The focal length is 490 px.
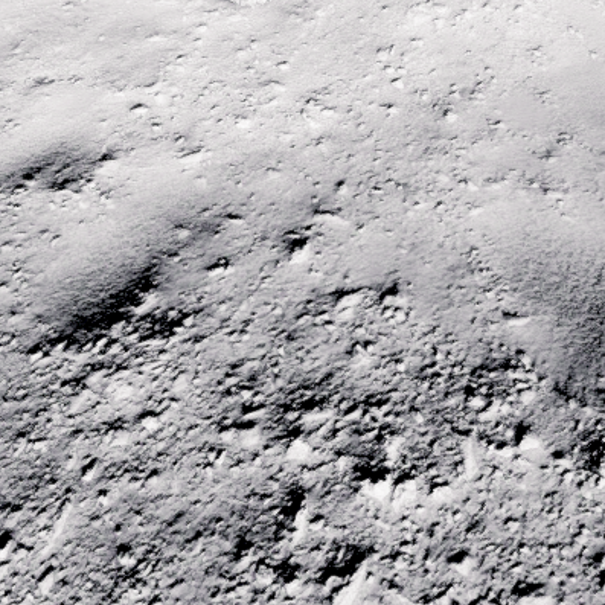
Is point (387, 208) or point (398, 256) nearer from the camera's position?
point (398, 256)

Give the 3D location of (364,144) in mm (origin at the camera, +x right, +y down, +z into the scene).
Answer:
(361, -913, 2680)

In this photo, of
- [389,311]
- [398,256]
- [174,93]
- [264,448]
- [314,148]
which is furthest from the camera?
[174,93]

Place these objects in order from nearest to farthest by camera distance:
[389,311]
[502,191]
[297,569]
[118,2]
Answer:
[297,569] → [389,311] → [502,191] → [118,2]

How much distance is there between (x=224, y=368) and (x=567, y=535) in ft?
4.26

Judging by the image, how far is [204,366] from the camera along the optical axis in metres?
2.01

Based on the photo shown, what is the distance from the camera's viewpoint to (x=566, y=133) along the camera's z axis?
8.52ft

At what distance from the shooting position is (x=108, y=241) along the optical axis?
245 centimetres

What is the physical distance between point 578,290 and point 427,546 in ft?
3.99

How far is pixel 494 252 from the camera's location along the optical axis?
219cm

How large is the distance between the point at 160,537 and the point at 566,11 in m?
3.78

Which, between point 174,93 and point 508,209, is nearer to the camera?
point 508,209

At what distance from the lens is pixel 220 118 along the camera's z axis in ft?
9.34

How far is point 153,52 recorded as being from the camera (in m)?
3.13

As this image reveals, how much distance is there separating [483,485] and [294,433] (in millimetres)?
661

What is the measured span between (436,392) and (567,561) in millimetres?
623

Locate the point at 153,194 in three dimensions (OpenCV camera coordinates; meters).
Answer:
(-0.80, -0.59, 2.61)

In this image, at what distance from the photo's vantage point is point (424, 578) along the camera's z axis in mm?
1564

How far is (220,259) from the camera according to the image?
91.0 inches

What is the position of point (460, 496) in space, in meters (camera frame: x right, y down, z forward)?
(0.53, 0.62, 1.67)

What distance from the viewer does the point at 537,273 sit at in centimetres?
211

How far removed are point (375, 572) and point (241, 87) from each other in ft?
8.65

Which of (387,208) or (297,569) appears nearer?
(297,569)
